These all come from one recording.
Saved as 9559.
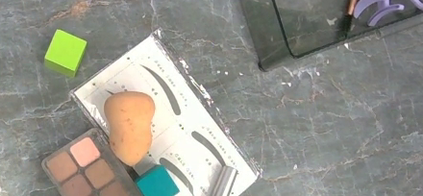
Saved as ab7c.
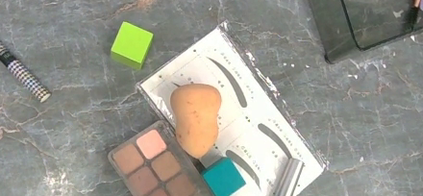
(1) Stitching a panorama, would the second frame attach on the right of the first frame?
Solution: no
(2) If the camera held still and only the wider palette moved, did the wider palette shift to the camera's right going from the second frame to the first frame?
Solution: no
